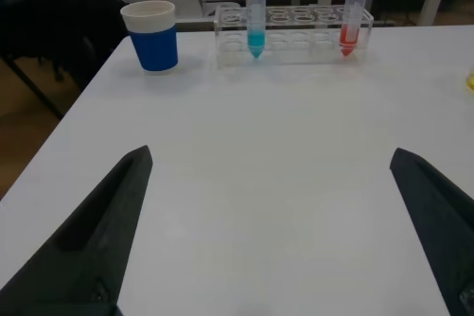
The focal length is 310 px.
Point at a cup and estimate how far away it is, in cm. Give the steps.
Location: (150, 48)
Edges: (132, 39), (175, 36)
Size in the image = √((175 - 132)² + (39 - 36)²) = 43 px
Real size ≈ 6.3 cm
Distance = focal length × real size / size in the image = 310 × 6.3 / 43 = 45.4 cm
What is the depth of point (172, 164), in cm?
33.1
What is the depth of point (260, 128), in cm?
37.4
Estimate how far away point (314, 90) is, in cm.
44.0
